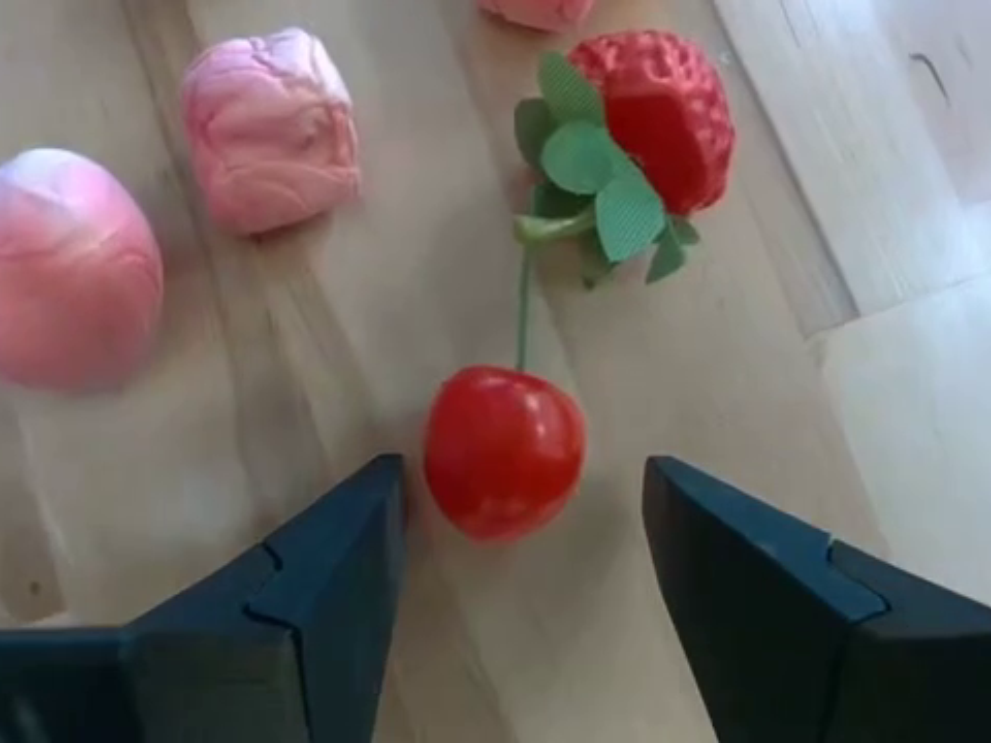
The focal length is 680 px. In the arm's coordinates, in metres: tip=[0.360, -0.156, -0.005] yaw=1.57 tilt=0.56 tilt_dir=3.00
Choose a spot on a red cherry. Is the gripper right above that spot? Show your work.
Red cherry: at (506, 432)
Spot straight below the gripper: (543, 482)
Gap right in the picture ≈ -0.008 m
Gap up in the picture ≈ 0.007 m
Picture right, in the arm's axes = (cos(yaw), sin(yaw)) = (cos(1.57), sin(1.57)) = (0.001, 1.000)
Picture up, in the arm's axes = (-sin(yaw), cos(yaw)) = (-1.000, 0.001)
Move = gap right × picture right + gap up × picture up = -0.008 × (0.001, 1.000) + 0.007 × (-1.000, 0.001) = (-0.007, -0.008) m
Target = tip + move = (0.360, -0.156) + (-0.007, -0.008) = (0.353, -0.164) m
Length of the move = √((-0.007)² + (-0.008)²) = 0.011 m
Lined up (within 0.02 m)? 0.011 < 0.02, so yes
